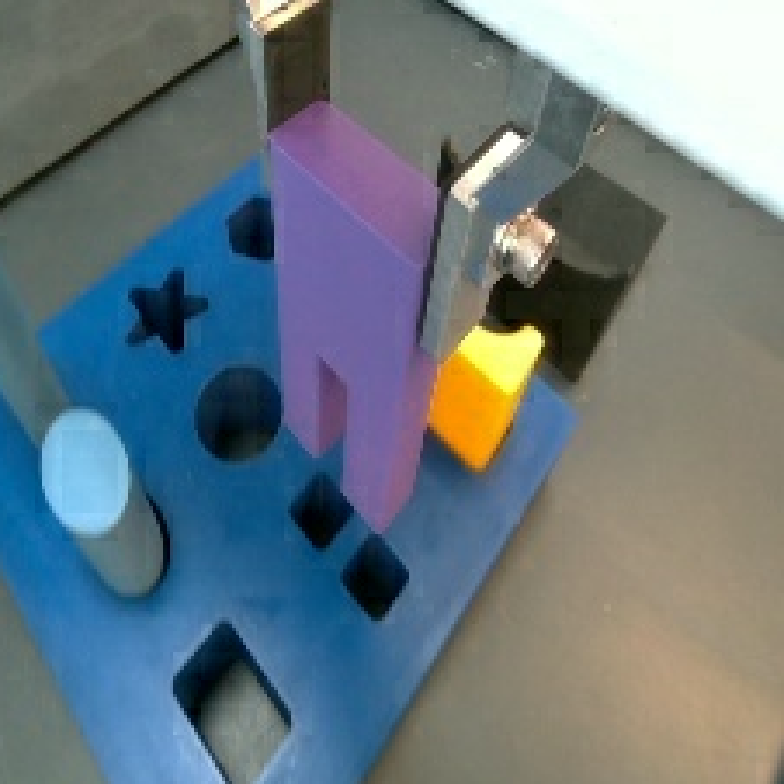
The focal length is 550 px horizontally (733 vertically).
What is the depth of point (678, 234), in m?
0.400
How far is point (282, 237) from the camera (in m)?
0.166
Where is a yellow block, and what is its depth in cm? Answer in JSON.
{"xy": [480, 390], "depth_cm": 22.6}
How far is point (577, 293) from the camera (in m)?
0.306
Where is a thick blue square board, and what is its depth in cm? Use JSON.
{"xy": [345, 678], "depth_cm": 21.3}
